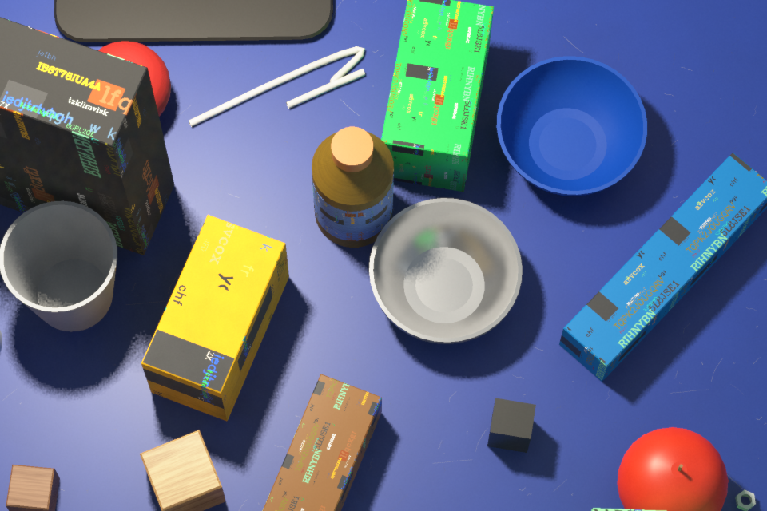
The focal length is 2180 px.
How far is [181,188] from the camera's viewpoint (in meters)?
1.676

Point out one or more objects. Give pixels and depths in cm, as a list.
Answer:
- box [665,267]: 161.3 cm
- bowl [571,125]: 169.1 cm

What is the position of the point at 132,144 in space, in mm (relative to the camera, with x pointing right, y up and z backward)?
(-174, 77, -1506)

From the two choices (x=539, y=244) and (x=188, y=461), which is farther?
(x=539, y=244)

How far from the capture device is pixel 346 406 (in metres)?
1.575

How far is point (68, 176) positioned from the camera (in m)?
1.547

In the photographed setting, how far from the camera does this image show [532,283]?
65.01 inches

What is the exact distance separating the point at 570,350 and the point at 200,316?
27.9 centimetres

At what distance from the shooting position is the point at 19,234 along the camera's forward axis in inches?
62.40

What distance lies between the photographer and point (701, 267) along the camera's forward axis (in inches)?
63.65

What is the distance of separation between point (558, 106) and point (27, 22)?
0.425m

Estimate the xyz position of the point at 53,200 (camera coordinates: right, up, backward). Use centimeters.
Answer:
(-24.4, 4.1, -161.1)

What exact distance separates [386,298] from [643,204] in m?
0.215

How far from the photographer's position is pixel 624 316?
160.0cm

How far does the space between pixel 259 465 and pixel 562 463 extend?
0.731ft

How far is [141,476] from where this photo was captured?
159.9 cm

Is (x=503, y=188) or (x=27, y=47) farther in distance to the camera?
(x=503, y=188)
